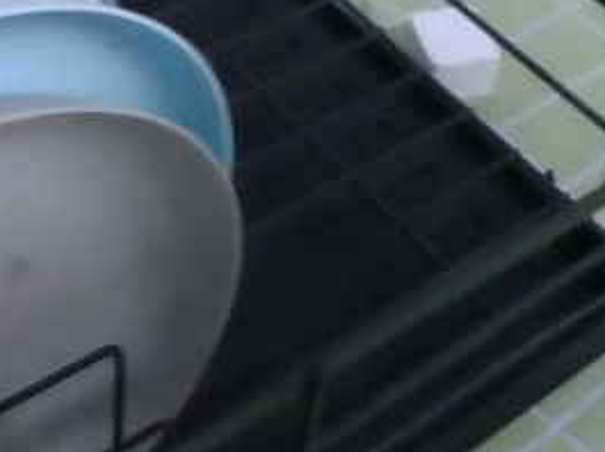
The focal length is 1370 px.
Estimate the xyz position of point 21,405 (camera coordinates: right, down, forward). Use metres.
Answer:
(-0.083, 0.053, 0.416)

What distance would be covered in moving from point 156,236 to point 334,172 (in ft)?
0.66

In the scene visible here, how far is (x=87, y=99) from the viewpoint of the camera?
36.3 centimetres

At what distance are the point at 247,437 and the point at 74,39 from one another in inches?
7.49

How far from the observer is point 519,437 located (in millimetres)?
546

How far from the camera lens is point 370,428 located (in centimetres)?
50.7

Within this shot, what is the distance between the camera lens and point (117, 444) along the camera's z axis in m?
0.45

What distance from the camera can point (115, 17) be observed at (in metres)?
0.37

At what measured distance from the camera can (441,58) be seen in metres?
0.67

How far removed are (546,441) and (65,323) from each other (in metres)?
0.22

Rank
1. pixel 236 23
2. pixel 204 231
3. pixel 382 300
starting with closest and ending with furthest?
pixel 204 231
pixel 382 300
pixel 236 23

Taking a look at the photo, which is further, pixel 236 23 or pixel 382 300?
pixel 236 23

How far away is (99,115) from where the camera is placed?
364 millimetres

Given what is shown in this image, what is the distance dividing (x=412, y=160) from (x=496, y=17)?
16.2cm

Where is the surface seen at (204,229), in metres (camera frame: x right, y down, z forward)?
(-0.030, 0.001, 0.424)

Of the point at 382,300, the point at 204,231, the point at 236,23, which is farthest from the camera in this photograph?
the point at 236,23

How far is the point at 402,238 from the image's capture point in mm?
590

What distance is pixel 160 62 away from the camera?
15.63 inches

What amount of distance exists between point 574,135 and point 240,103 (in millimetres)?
174

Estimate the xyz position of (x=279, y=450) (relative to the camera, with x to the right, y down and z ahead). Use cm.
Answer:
(-0.8, 8.2, 50.2)

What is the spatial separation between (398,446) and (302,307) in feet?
0.26
